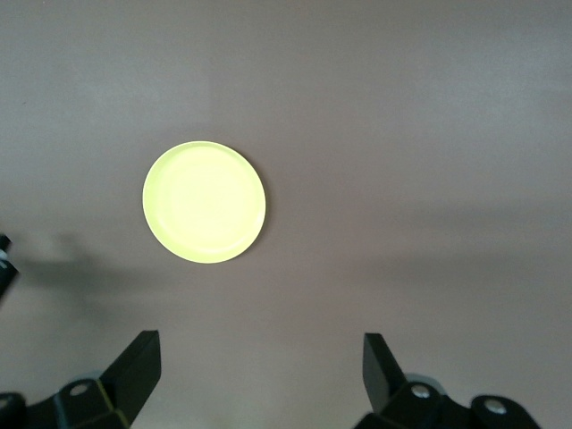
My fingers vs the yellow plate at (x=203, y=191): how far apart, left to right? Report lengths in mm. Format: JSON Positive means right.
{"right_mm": -114}
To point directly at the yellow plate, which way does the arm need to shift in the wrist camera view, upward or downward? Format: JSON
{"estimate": "up"}
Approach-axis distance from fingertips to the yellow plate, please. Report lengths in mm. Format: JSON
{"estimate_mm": 371}
